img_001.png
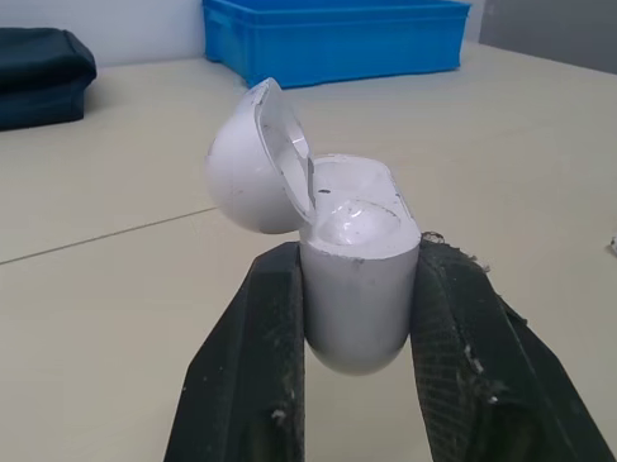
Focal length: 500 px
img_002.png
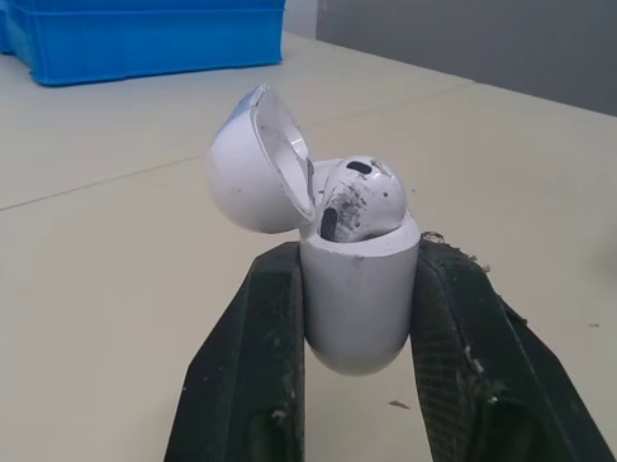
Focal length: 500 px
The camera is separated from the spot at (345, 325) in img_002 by 8 cm.
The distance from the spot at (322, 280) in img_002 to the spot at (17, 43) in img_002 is 58 cm.
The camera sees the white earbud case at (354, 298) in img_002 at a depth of 8 cm.
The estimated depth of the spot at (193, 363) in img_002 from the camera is 7 cm.
